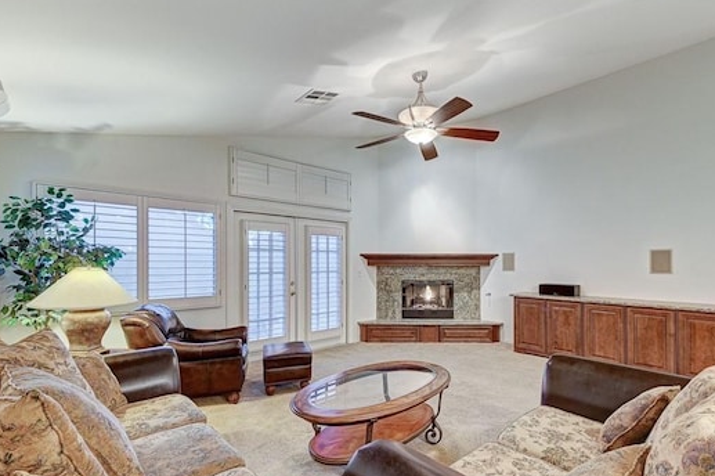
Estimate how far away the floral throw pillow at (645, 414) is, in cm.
168.3
